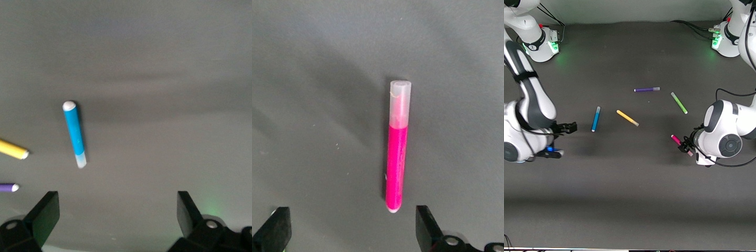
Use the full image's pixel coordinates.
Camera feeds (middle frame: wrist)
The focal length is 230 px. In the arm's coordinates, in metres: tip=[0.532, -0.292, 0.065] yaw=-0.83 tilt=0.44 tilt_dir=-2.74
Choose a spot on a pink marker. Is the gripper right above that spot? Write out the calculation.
Pink marker: pixel (396, 151)
Where the gripper would land: (368, 165)
Gap right in the picture ≈ 0.027 m
Gap up in the picture ≈ 0.025 m
Picture right, in the arm's axes = (cos(yaw), sin(yaw)) = (cos(-0.83), sin(-0.83)) = (0.675, -0.738)
Picture up, in the arm's axes = (-sin(yaw), cos(yaw)) = (0.738, 0.675)
Move = gap right · picture right + gap up · picture up = 0.027 · (0.675, -0.738) + 0.025 · (0.738, 0.675) = (0.037, -0.003) m
Target = tip + move = (0.532, -0.292) + (0.037, -0.003) = (0.569, -0.295) m
Length of the move = √(0.037² + (-0.003)²) = 0.037 m
Lined up (within 0.02 m)? 0.037 ≥ 0.02, so no
